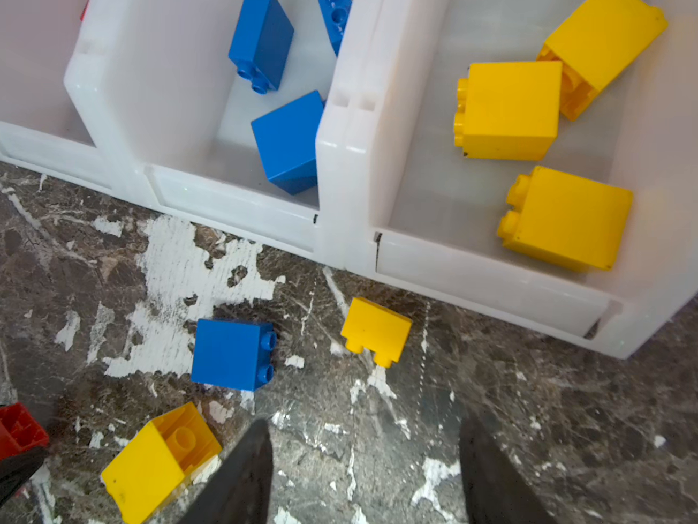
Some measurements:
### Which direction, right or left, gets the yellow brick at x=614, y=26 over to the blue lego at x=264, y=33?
Left.

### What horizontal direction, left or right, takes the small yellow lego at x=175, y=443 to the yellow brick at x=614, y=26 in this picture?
Right.

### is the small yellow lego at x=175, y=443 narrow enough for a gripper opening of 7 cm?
Yes.

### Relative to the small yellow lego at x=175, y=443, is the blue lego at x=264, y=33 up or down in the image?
Up.

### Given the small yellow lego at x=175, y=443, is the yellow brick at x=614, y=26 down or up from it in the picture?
Up.

